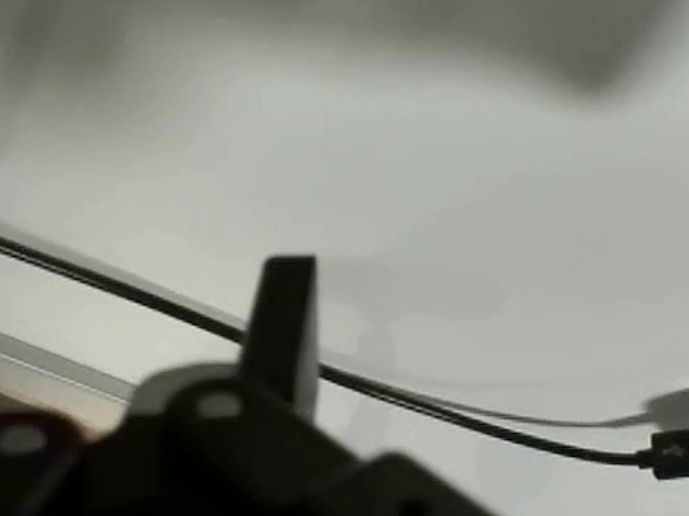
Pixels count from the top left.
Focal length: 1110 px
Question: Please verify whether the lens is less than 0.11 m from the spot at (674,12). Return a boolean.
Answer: false

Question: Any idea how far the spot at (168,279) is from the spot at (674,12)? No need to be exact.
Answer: 0.16 m

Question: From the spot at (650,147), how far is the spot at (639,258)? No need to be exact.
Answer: 0.05 m

